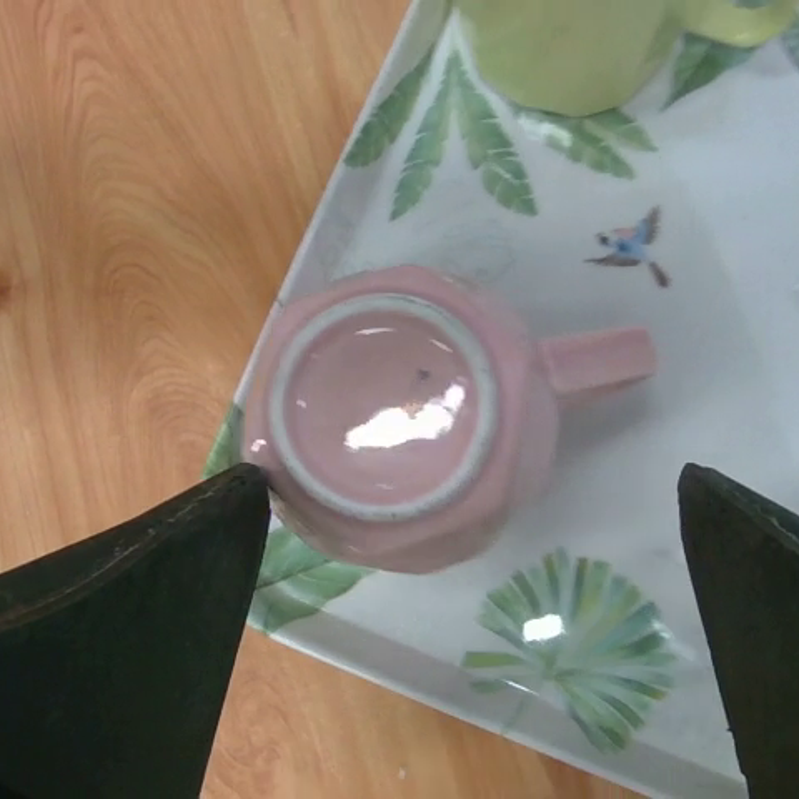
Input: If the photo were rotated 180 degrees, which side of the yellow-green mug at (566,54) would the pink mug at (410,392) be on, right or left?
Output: right
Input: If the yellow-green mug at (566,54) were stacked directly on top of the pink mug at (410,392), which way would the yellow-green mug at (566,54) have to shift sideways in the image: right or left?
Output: left
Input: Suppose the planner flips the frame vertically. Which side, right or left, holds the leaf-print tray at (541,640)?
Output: right
